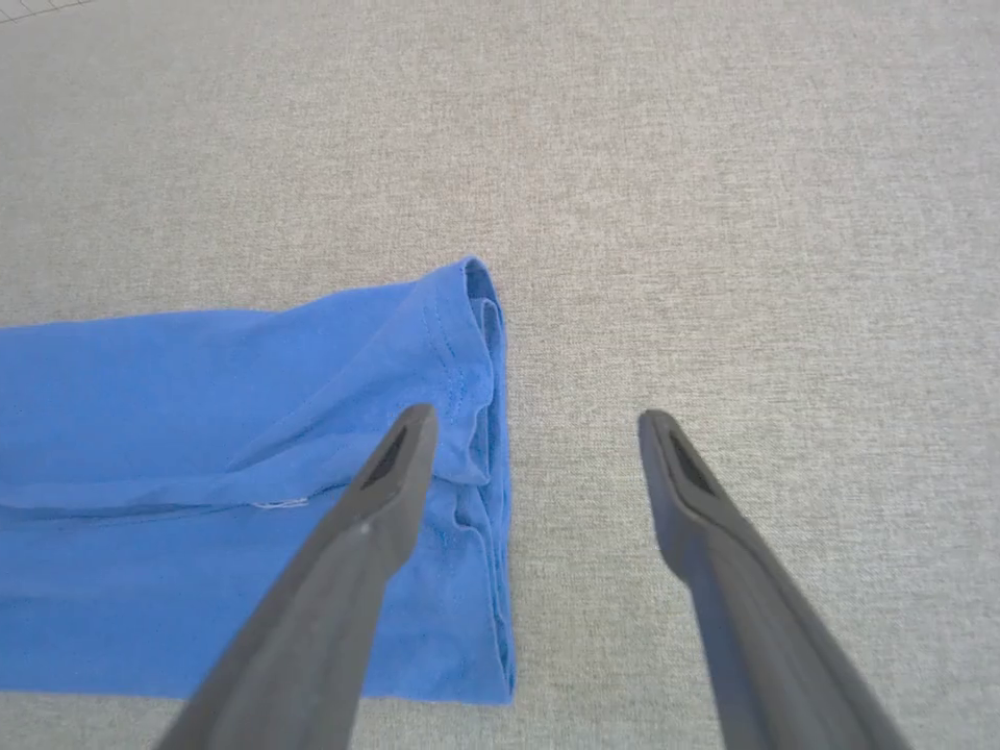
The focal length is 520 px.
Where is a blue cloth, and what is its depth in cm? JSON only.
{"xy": [149, 441], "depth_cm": 20.9}
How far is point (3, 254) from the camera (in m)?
0.259
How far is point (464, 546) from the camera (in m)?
0.174
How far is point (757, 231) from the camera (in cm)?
21.0
